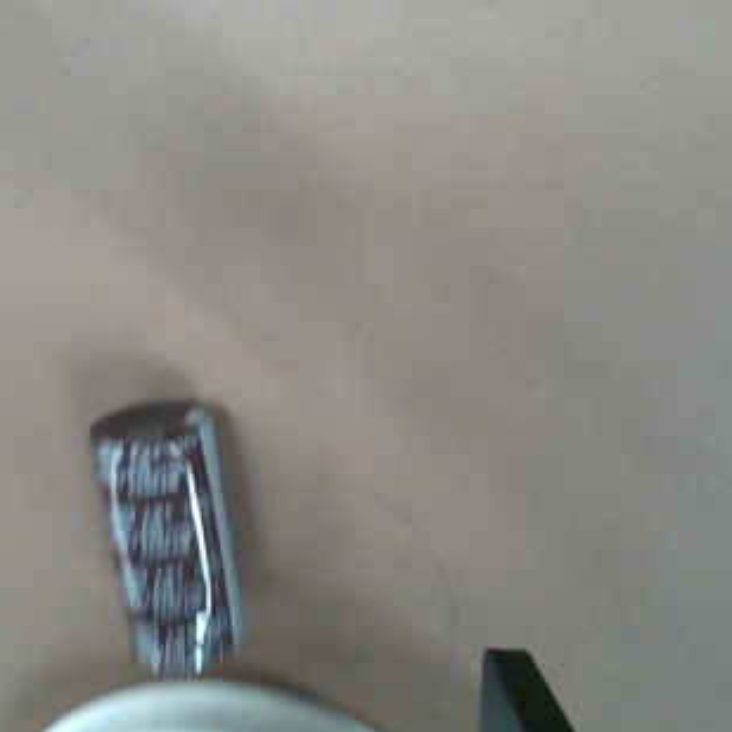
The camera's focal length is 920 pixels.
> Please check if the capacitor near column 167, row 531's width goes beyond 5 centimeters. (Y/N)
N
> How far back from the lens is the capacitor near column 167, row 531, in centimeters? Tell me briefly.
The camera sees the capacitor near column 167, row 531 at a depth of 21.7 centimeters.
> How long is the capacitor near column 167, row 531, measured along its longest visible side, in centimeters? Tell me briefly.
Lengthwise, the capacitor near column 167, row 531 comes in at around 6.7 centimeters.
